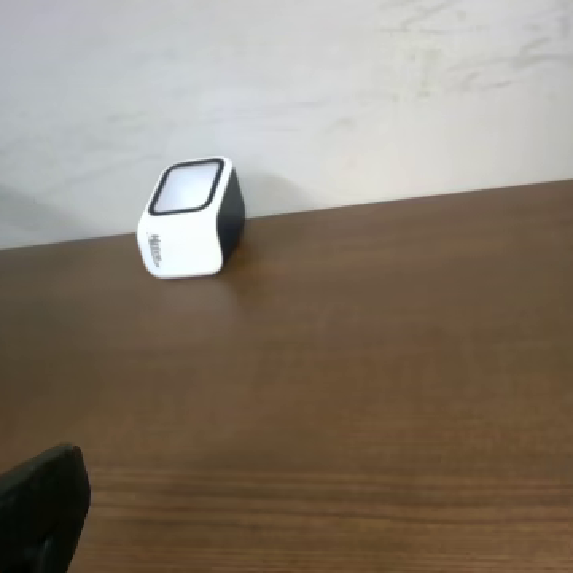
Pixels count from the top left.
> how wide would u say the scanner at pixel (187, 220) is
112 mm
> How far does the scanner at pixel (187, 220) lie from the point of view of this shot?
518 mm
